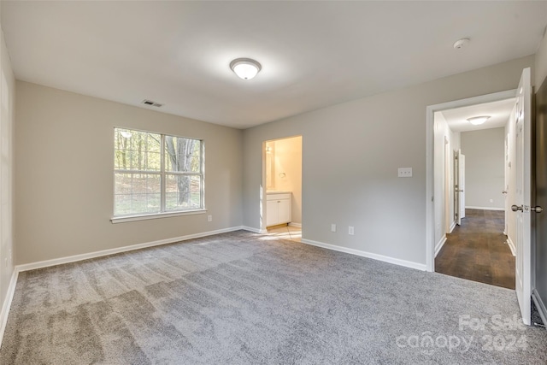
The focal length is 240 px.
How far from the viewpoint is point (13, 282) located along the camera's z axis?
2.54 meters

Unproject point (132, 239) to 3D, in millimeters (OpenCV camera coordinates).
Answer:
(-2340, 953, 3934)

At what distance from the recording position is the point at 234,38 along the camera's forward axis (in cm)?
210

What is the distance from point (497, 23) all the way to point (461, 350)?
2484mm

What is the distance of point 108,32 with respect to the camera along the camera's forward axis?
2014 mm

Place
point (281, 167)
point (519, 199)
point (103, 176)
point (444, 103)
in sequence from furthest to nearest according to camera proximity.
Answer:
point (281, 167) → point (103, 176) → point (444, 103) → point (519, 199)

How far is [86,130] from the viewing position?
11.4ft

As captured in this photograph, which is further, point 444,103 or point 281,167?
point 281,167

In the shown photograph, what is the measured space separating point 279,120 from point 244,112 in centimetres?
81

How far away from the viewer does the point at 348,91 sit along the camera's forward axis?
331cm

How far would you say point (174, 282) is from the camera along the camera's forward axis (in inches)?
104

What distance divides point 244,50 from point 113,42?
119 centimetres

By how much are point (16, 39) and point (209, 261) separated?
9.96 ft

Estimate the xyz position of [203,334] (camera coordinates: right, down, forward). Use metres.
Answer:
(-0.51, 1.12, 1.73)

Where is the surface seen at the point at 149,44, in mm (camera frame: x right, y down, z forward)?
(-1140, -1278, 2182)

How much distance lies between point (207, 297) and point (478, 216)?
27.6 ft

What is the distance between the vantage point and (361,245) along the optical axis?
3.61 metres

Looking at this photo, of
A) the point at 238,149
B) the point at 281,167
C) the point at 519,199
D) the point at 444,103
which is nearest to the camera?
the point at 519,199

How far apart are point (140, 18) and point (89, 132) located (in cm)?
243

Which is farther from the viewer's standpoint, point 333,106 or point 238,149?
point 238,149

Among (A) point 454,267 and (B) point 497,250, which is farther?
(B) point 497,250

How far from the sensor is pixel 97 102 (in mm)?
3566

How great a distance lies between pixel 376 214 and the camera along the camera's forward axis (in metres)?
3.44
